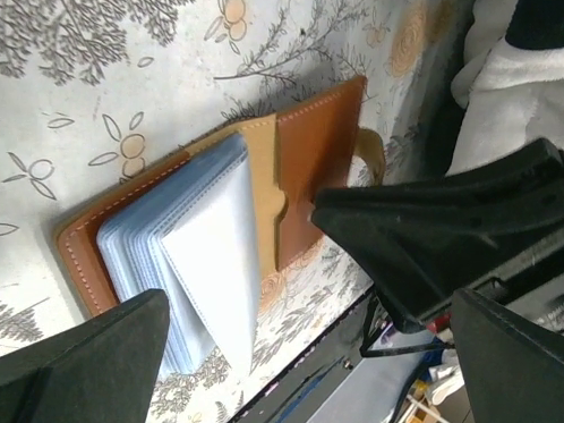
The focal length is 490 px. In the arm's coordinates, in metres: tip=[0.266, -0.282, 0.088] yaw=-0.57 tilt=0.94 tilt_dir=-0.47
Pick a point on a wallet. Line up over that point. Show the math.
Wallet: at (177, 243)
Going straight down, the gripper lands at: (184, 216)
Offset right in the image ≈ -0.007 m
Offset up in the image ≈ -0.006 m
Image right, in the arm's axes = (cos(yaw), sin(yaw)) = (cos(-0.57), sin(-0.57)) = (0.842, -0.540)
Image up, in the arm's axes = (-sin(yaw), cos(yaw)) = (0.540, 0.842)
Move = offset right × image right + offset up × image up = -0.007 × (0.842, -0.540) + (-0.006) × (0.540, 0.842) = (-0.009, -0.001) m
Target = tip + move = (0.266, -0.282) + (-0.009, -0.001) = (0.257, -0.283) m
Distance to move = √((-0.009)² + (-0.001)²) = 0.009 m
Already lined up (within 0.02 m)? 0.009 < 0.02, so yes
